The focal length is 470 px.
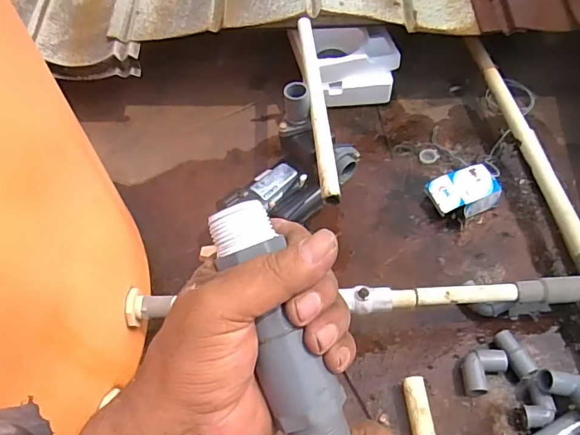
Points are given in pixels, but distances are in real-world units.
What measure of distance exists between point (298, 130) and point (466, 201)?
0.34m

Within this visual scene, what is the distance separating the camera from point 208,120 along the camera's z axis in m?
1.10

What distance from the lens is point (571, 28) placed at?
0.95 metres

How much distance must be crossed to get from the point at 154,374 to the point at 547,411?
65.6 centimetres

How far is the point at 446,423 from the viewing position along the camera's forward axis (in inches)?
27.50

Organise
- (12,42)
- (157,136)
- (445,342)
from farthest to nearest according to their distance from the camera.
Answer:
(157,136) > (445,342) > (12,42)

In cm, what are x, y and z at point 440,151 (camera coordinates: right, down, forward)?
(32.2, -14.1, 101.0)

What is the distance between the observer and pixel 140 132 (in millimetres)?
1092

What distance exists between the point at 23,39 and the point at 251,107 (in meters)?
0.61

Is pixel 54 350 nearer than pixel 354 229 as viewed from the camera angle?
Yes

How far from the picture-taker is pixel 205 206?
0.98m

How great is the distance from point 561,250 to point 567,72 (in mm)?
532

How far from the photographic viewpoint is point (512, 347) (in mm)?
719

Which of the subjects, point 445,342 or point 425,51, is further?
point 425,51

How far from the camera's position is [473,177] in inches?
35.74

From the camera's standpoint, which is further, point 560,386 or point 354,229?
point 354,229

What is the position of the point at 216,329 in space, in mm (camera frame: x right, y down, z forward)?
(-34, 51, 216)

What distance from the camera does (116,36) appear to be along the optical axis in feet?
3.34

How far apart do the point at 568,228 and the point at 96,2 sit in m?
1.08

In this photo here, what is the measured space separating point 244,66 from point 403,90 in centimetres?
40.7

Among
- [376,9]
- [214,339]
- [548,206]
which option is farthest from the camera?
[376,9]

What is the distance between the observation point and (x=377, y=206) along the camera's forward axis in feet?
3.06

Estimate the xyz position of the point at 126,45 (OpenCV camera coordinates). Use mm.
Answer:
(-347, -365, 1016)
